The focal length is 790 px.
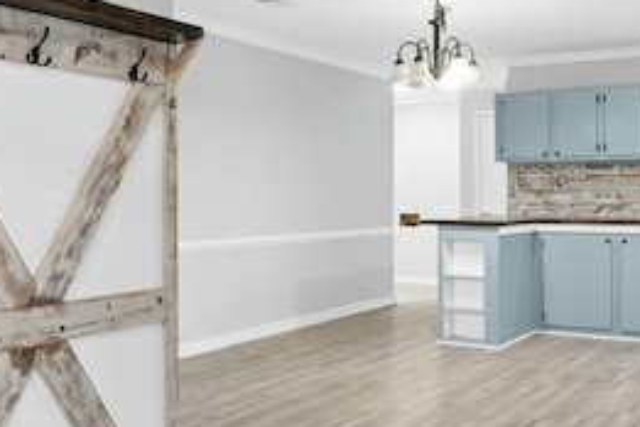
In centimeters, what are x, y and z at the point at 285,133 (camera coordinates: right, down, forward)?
(-27, -71, 708)

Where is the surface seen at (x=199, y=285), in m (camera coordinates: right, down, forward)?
(-0.87, 0.54, 6.22)

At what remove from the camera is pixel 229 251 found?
6477mm

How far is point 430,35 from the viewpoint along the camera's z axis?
6.76 m

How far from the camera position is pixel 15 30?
239cm

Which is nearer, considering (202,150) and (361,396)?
(361,396)

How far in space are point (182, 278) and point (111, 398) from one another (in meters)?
3.37

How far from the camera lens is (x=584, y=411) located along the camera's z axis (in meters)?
4.20

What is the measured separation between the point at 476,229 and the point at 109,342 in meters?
3.86

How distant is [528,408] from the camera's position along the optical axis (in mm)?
4287

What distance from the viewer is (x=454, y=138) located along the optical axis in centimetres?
1029

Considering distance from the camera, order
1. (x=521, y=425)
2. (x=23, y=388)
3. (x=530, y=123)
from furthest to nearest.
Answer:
(x=530, y=123) → (x=521, y=425) → (x=23, y=388)

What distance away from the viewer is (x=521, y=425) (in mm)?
3976

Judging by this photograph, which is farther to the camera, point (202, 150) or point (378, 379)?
point (202, 150)

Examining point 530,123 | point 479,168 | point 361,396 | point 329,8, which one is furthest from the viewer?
point 479,168

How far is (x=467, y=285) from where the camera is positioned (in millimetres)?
6186

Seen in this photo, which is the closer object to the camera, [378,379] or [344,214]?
[378,379]

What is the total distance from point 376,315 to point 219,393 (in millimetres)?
3153

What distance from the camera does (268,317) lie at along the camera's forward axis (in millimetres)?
6883

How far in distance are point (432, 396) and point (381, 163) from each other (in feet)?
13.7

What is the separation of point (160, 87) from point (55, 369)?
0.97 metres

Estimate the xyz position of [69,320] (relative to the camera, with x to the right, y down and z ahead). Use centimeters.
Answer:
(-73, 32, 252)

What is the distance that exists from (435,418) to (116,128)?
241 cm
